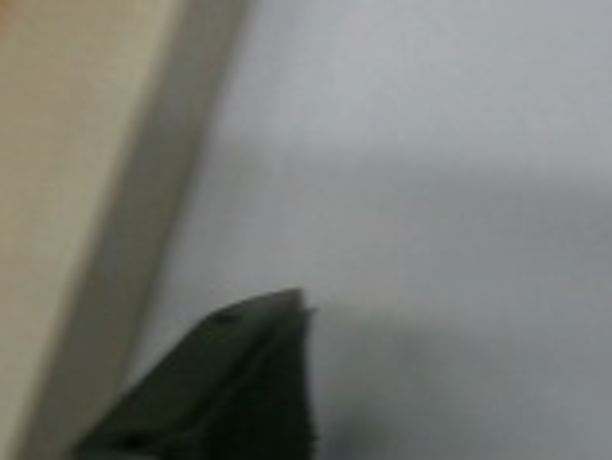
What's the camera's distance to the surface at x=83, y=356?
13.0 cm

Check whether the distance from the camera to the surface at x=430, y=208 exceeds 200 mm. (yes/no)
no

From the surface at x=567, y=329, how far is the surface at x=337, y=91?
5.8 cm

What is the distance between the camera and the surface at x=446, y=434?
11.8 cm

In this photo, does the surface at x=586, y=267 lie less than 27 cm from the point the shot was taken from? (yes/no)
yes

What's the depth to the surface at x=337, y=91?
15.1 cm

